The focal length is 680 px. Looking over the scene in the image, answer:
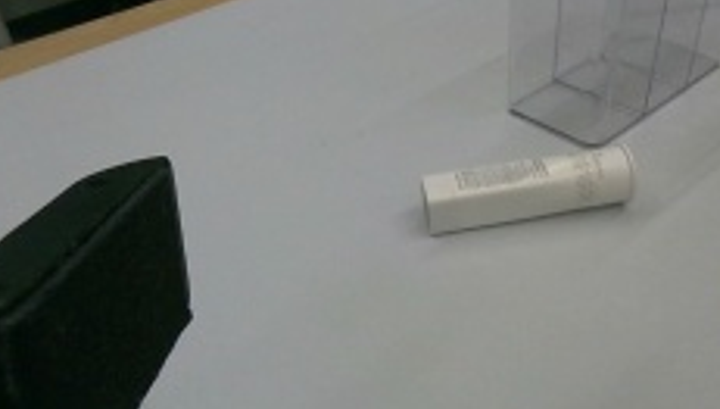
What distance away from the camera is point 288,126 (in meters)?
0.37

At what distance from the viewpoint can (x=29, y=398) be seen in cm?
6.9

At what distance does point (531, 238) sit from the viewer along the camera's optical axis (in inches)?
11.04

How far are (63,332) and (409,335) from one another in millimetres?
184

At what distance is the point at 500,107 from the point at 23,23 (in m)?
1.76

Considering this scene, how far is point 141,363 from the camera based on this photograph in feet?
0.30

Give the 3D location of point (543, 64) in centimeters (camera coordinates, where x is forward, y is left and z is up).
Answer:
(32.4, -9.0, 6.8)

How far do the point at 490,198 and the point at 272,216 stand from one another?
0.329 feet

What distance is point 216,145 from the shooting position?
366 mm

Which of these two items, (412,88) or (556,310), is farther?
(412,88)

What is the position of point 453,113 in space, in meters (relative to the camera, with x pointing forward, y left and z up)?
(0.367, -0.051, 0.049)

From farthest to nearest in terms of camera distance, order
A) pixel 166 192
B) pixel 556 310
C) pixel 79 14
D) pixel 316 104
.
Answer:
pixel 79 14 > pixel 316 104 > pixel 556 310 > pixel 166 192

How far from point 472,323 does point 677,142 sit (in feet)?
0.52

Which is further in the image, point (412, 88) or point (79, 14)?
point (79, 14)

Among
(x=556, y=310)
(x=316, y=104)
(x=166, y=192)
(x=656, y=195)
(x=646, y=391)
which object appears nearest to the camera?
(x=166, y=192)

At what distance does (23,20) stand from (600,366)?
1.89 m

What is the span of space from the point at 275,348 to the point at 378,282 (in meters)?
0.05

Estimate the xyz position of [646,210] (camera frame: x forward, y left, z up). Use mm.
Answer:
(286, -125, -3)

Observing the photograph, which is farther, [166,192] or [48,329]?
[166,192]

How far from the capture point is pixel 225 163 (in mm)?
351

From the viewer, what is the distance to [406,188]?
1.042ft

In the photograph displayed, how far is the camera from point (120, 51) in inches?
18.46

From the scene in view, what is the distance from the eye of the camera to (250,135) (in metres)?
0.37
